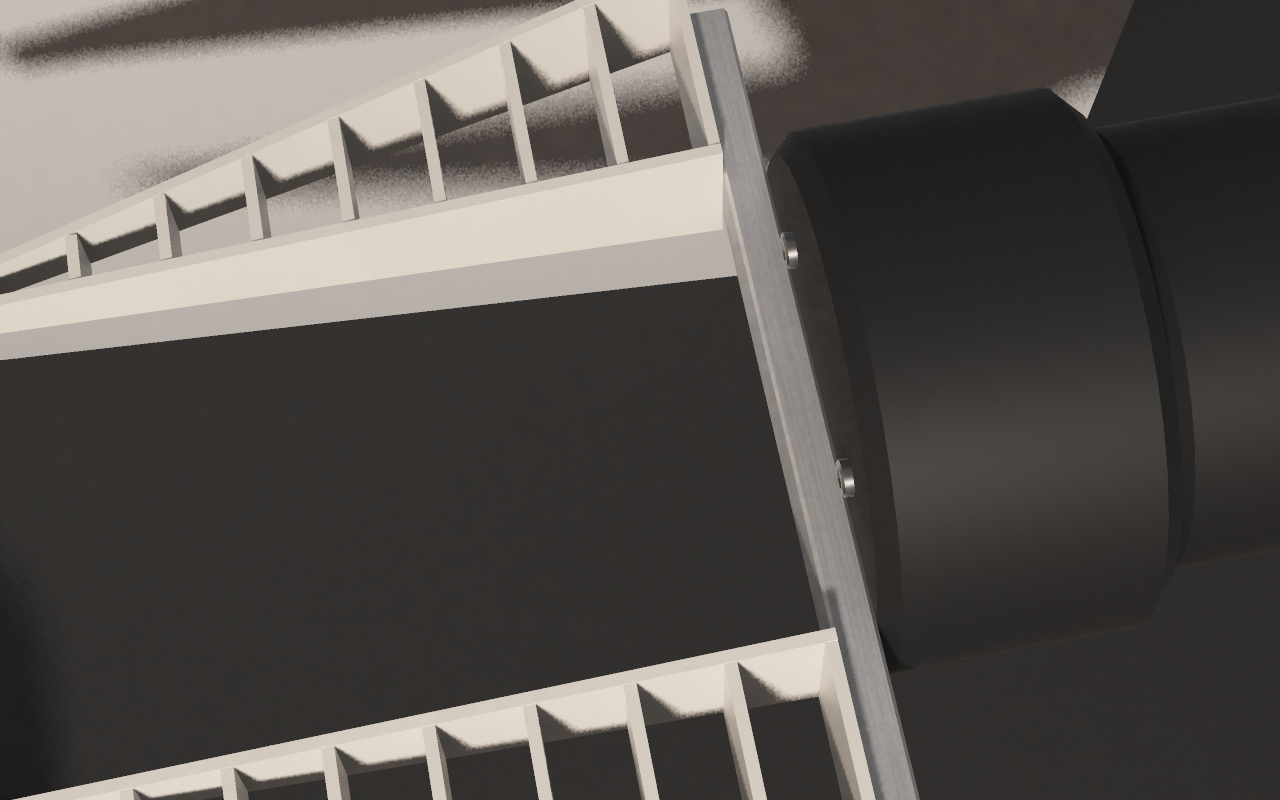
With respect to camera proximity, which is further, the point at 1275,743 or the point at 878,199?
the point at 1275,743

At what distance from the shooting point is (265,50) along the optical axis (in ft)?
1.42

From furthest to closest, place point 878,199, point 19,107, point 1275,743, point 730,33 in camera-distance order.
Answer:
point 1275,743 → point 19,107 → point 730,33 → point 878,199

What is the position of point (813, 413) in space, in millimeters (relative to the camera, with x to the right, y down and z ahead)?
(23, 2, 329)

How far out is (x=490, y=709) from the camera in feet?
1.02

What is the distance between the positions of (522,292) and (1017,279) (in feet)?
0.86

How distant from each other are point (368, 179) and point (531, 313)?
78mm

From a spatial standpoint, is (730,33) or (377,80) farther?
(377,80)

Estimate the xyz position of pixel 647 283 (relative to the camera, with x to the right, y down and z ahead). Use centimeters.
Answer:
(0.2, -2.6, 55.7)

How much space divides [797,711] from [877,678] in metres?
0.21

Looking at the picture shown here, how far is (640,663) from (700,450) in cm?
5.0

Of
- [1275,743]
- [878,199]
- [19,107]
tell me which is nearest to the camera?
[878,199]

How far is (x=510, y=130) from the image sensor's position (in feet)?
1.56

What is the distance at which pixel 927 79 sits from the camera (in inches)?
18.79

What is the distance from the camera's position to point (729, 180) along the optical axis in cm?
34.5

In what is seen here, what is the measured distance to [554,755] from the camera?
20.54 inches

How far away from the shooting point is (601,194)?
345mm

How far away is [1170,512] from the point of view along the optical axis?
30.7 cm

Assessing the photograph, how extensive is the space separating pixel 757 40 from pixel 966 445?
17.0 centimetres

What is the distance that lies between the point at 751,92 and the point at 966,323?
180mm

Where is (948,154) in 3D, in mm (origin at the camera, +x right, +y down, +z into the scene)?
(39, -31, 314)

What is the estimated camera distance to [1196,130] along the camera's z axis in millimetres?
325

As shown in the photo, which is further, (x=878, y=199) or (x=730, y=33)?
(x=730, y=33)
